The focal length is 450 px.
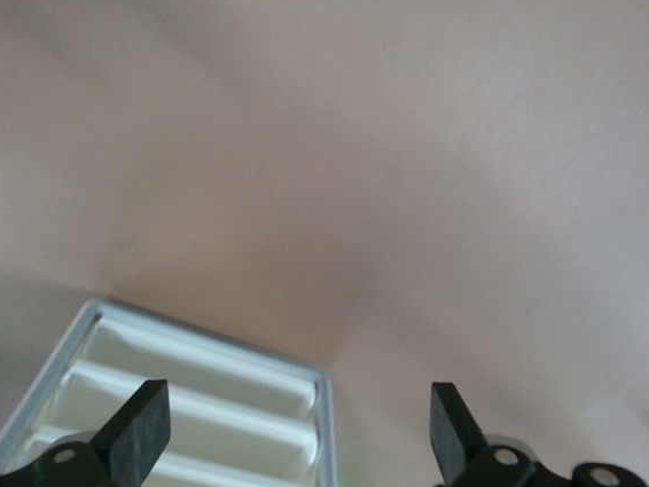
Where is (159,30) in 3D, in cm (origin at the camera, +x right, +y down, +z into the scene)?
(-12.9, -16.8, 34.6)

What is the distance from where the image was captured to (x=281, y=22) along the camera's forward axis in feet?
1.126

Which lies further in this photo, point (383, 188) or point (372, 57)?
point (383, 188)

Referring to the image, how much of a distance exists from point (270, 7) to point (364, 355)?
0.381 meters

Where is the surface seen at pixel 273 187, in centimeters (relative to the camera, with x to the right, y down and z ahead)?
(-4.8, -5.3, 41.7)

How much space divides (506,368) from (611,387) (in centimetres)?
15.3

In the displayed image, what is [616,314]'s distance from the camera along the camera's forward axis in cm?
50.4

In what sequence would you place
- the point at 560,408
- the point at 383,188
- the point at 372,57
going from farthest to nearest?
the point at 560,408 > the point at 383,188 > the point at 372,57

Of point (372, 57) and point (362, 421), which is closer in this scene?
point (372, 57)

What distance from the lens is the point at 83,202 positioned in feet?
1.388

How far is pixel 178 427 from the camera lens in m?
0.448

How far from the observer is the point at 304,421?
49.4 centimetres

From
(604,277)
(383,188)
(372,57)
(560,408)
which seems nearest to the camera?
(372,57)

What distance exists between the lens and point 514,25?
345 mm

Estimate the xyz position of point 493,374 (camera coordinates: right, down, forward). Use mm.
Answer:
(211, 163, 553)

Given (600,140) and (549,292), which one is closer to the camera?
(600,140)

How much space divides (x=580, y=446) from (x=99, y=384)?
2.097 feet

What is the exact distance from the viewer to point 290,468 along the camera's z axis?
0.466m

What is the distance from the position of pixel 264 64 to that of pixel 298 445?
14.87 inches

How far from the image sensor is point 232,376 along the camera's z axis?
20.12 inches

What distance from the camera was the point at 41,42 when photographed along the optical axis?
1.146 ft

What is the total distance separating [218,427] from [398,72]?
38.3cm
